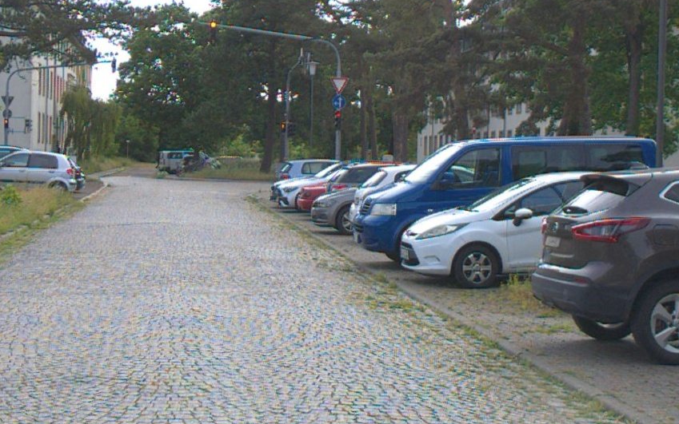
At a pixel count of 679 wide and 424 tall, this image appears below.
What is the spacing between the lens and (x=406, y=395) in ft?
28.7

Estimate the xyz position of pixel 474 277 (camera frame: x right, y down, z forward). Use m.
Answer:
(1.77, 0.81, 17.29)

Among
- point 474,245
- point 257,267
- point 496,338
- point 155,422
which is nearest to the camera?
point 155,422

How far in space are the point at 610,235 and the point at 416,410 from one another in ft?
11.2

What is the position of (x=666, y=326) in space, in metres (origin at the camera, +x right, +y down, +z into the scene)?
(2.69, 0.90, 11.04)

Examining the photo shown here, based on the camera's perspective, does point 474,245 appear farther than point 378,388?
Yes

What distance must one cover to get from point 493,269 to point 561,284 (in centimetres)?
587

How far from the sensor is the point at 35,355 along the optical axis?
9767 millimetres

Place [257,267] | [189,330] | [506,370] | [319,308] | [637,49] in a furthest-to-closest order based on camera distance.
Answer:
[637,49]
[257,267]
[319,308]
[189,330]
[506,370]

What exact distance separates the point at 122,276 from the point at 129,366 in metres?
7.10

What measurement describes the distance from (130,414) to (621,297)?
15.8 ft

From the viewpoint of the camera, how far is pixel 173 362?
9608 mm

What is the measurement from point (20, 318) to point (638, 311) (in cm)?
558

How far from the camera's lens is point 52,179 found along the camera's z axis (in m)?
41.6

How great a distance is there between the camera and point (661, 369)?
1078 cm

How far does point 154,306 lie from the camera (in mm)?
13226

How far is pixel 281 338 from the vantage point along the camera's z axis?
1121 centimetres

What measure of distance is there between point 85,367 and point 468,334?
15.9ft

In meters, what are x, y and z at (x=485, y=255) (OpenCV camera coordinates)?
(1.90, 0.54, 17.31)

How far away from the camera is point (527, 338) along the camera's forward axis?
1233 centimetres

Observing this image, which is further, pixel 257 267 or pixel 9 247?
pixel 9 247

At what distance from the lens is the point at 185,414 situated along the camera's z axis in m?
7.86

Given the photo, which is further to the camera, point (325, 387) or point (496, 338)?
point (496, 338)
